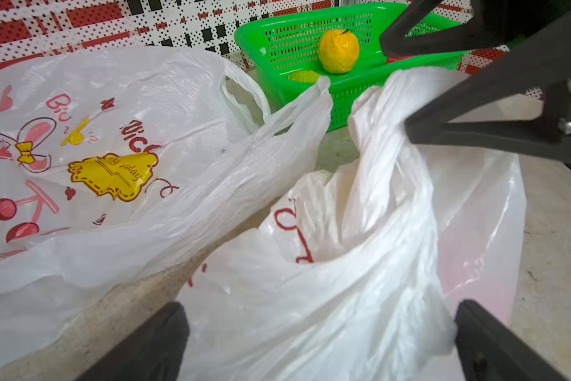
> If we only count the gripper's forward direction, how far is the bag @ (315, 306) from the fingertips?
0.2 inches.
